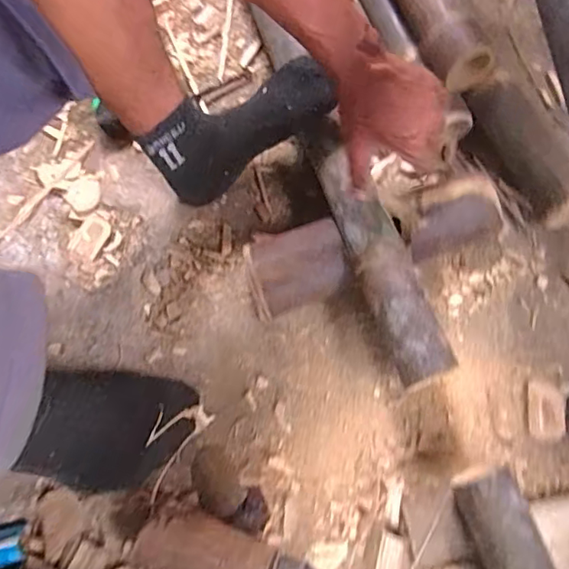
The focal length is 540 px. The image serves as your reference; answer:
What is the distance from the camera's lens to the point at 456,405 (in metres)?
0.568

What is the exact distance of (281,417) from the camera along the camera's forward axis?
58.4 centimetres

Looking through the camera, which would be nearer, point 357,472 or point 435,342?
point 435,342

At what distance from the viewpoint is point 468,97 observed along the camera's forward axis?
586mm

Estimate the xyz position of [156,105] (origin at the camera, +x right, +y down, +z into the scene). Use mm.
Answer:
(-120, -172, 500)

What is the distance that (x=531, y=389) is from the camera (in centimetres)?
56.8

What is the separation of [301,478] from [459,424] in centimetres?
16.2

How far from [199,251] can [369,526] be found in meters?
0.326

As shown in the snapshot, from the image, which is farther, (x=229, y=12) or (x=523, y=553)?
(x=229, y=12)

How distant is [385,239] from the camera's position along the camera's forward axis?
0.536 m

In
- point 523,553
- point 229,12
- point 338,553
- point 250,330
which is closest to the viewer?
point 523,553

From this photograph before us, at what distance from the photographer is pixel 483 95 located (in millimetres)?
586

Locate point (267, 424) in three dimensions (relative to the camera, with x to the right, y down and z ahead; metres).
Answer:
(-0.013, 0.131, 0.583)

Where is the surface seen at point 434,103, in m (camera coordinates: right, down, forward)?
(0.140, -0.168, 0.466)

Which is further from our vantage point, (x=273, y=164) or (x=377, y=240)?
(x=273, y=164)

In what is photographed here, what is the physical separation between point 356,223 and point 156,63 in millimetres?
245

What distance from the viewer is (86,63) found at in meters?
0.428

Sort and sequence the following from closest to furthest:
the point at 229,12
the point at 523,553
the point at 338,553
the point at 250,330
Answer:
1. the point at 523,553
2. the point at 338,553
3. the point at 250,330
4. the point at 229,12

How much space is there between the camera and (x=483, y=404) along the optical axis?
56.8cm

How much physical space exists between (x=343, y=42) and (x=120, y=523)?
47.9cm

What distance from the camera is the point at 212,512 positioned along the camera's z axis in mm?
549

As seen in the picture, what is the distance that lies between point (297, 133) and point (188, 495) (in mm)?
364

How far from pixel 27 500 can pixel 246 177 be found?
38.0 cm
